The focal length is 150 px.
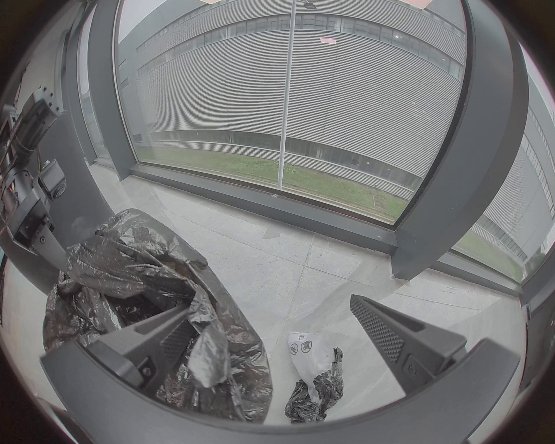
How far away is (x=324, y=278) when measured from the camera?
35.2 cm

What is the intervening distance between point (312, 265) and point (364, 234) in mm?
177

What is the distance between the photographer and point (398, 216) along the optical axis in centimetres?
39.6

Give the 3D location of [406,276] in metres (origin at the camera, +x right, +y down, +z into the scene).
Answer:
(0.363, 0.151, 0.325)

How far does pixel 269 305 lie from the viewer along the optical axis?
305 mm

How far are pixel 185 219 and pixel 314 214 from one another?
0.428 meters

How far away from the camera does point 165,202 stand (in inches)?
20.80

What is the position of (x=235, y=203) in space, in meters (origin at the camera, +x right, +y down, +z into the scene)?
(-0.141, -0.066, 0.506)

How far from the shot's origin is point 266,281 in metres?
0.344

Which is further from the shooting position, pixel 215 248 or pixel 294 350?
pixel 215 248

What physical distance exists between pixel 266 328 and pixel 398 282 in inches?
14.74

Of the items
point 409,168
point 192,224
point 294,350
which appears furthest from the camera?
point 192,224

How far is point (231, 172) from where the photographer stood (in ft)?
1.762

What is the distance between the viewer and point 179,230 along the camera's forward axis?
43.6 cm

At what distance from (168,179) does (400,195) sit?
0.889m

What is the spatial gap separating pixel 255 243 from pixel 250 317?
0.196m

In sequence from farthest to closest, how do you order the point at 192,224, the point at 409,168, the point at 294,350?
1. the point at 192,224
2. the point at 409,168
3. the point at 294,350

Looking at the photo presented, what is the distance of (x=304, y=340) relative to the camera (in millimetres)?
220

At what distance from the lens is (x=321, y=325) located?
0.275 m

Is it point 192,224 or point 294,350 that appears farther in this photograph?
point 192,224

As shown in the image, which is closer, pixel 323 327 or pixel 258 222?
pixel 323 327

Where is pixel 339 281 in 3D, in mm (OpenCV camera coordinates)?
(159, 147, 347)

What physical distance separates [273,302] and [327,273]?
157 millimetres
